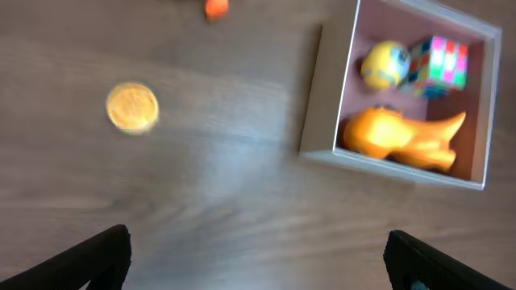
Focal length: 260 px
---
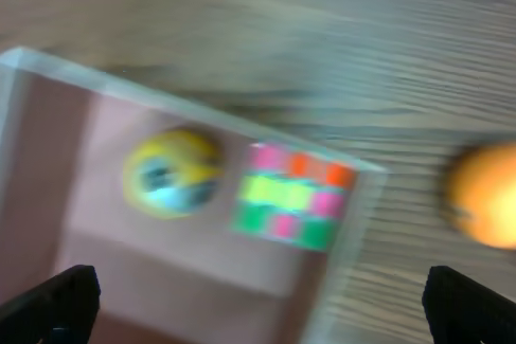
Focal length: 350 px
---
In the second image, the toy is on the left.
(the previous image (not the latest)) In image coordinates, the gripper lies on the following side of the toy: left.
